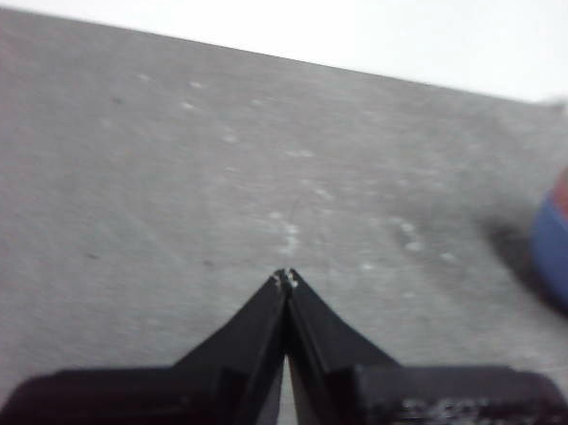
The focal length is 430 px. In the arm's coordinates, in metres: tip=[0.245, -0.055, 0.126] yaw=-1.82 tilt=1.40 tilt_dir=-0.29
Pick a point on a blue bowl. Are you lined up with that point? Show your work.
Blue bowl: pixel (557, 244)
Where the gripper would land if lowered vertically: below the picture
Gap right in the picture ~ 0.240 m
Gap up in the picture ~ 0.181 m
Picture right, in the arm's axes = (cos(yaw), sin(yaw)) = (cos(-1.82), sin(-1.82)) = (-0.247, -0.969)
Picture up, in the arm's axes = (-sin(yaw), cos(yaw)) = (0.969, -0.247)
Move = gap right * picture right + gap up * picture up = 0.240 * (-0.247, -0.969) + 0.181 * (0.969, -0.247) = (0.116, -0.277) m
New position = tip + move = (0.245, -0.055) + (0.116, -0.277) = (0.361, -0.332) m
Length of the move = sqrt(0.116**2 + (-0.277)**2) = 0.300 m
Lined up (within 0.02 m)? 0.300 >= 0.02, so no
